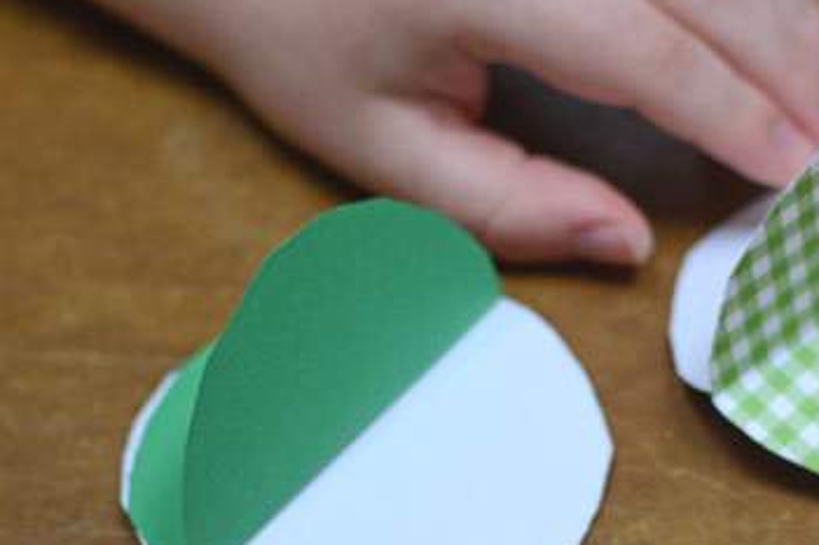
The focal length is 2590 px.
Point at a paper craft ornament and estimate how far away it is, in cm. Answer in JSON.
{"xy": [370, 445], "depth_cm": 40.2}
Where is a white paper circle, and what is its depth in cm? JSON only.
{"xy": [436, 504], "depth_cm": 39.5}
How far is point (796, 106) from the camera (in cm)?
42.6
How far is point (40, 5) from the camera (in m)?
0.463
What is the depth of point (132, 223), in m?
0.431
